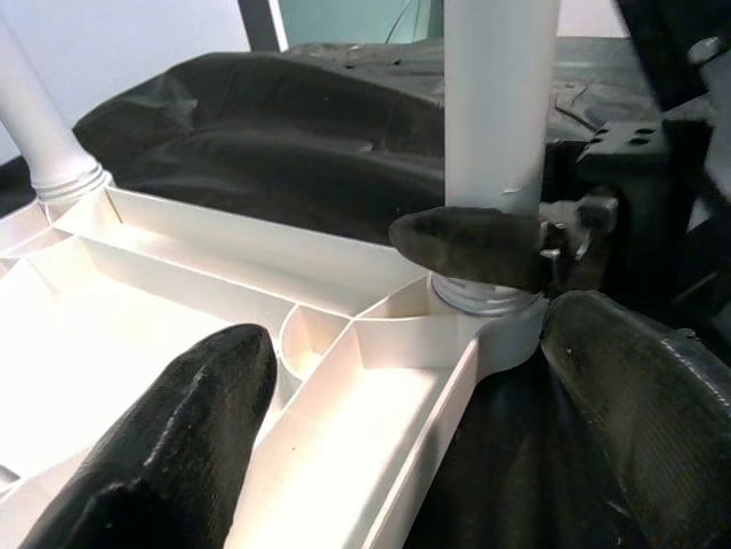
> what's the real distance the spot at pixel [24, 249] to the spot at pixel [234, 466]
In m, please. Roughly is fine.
It comes to 0.27 m.
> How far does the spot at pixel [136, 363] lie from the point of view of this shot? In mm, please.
It's roughly 214 mm from the lens.
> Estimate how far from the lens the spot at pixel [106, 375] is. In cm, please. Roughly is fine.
Around 21 cm.
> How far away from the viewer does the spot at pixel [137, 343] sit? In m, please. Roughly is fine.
I'd estimate 0.22 m.
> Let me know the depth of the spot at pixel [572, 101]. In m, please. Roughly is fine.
I'd say 0.37 m.
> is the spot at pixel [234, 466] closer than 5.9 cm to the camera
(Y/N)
N
